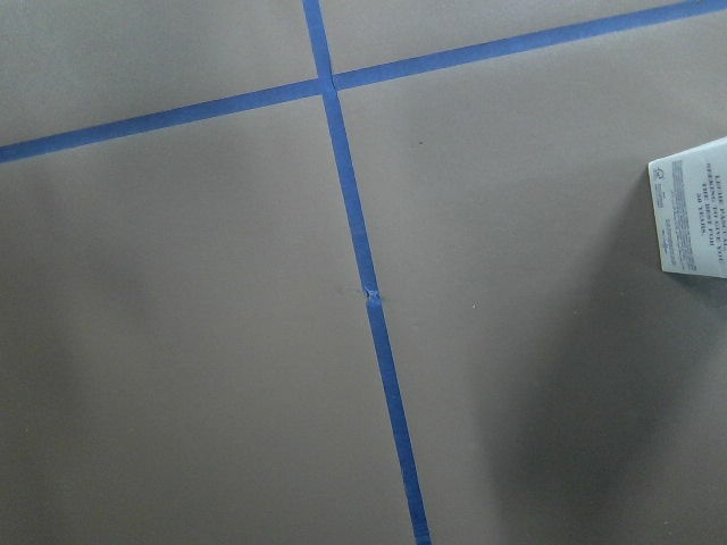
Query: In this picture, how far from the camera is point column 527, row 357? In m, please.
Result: I'd estimate 0.338 m.
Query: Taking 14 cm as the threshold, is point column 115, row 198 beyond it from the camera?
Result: yes
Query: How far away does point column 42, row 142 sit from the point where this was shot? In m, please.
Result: It's 0.328 m away.
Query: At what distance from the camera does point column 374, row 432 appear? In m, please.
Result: That's 0.341 m.
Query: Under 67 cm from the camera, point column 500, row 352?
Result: yes
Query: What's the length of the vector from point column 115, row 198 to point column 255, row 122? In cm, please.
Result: I get 10.0 cm.
